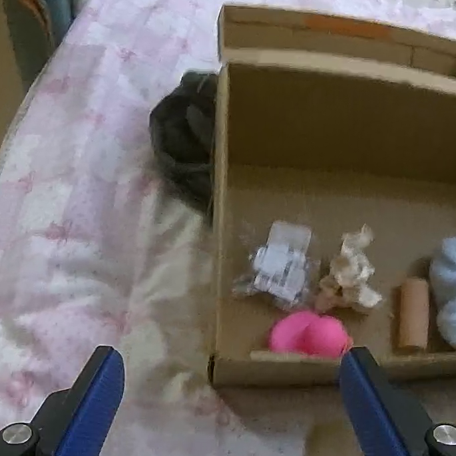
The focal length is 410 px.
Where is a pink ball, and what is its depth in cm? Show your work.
Position in the image: (312, 334)
Edges: (270, 329), (350, 337)
Apparent size = sqrt((350 - 270)^2 + (337 - 329)^2) = 80 px
Physical size ≈ 5.0 cm
Depth = focal length * physical size / apparent size = 410 * 5.0 / 80 = 25.6 cm
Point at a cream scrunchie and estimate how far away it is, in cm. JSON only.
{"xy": [351, 276], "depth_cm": 25.5}
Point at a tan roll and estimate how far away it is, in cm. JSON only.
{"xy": [413, 317], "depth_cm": 27.1}
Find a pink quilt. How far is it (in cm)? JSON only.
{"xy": [104, 164], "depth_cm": 35.2}
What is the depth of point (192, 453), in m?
0.21
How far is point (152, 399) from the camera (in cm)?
22.9
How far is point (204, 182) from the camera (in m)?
0.34
